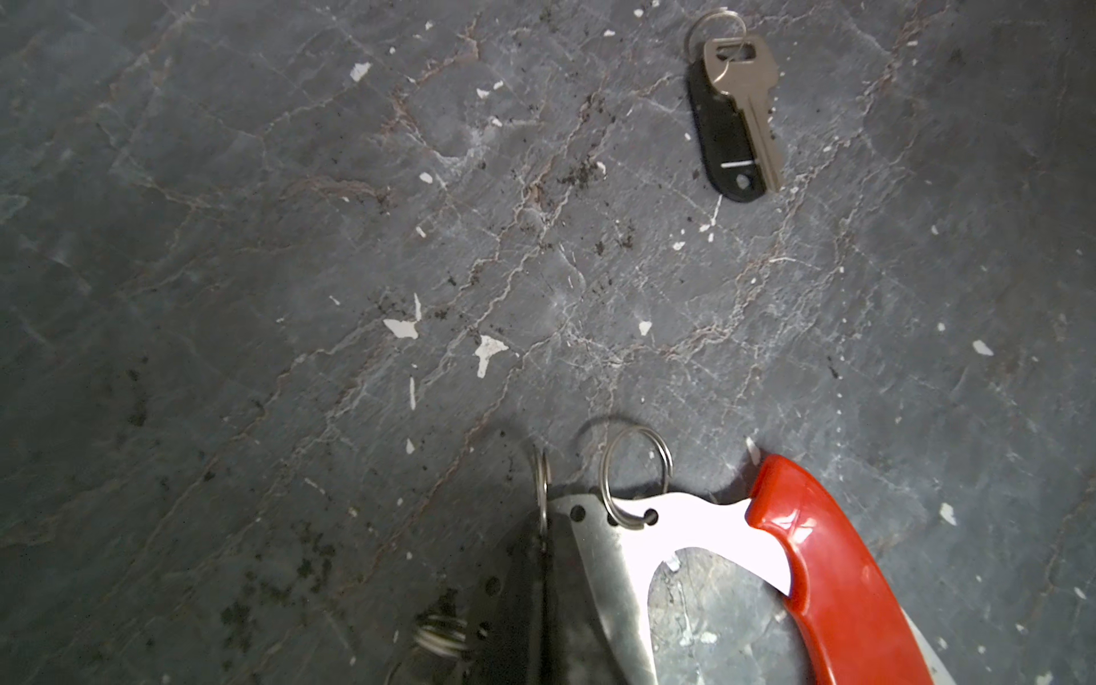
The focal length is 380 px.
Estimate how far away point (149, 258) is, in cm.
10.4
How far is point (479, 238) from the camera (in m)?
0.113
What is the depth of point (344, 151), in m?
0.114
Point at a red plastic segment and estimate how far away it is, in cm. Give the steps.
Pixel: (842, 605)
Edge pixels: (786, 599), (873, 559)
Span in the image = sqrt((873 - 786)^2 + (599 - 559)^2) = 96 px
Real span: about 2.6 cm
Distance from the camera = focal length * real span / span in the image = 380 * 2.6 / 96 = 10.3 cm
